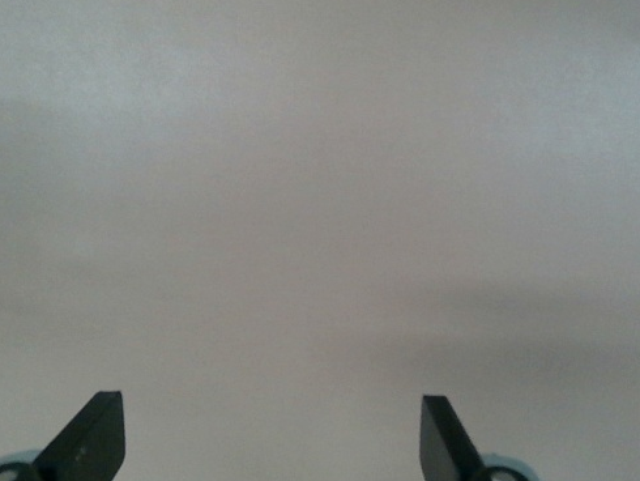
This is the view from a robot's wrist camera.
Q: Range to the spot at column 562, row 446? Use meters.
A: Maybe 0.639 m.
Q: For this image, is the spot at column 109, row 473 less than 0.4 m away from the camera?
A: Yes.
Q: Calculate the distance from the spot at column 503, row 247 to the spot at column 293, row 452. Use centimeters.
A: My estimate is 35.8 cm.
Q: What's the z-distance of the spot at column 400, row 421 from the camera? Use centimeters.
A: It's 62.9 cm away.
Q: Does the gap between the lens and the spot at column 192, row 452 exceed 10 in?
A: Yes.
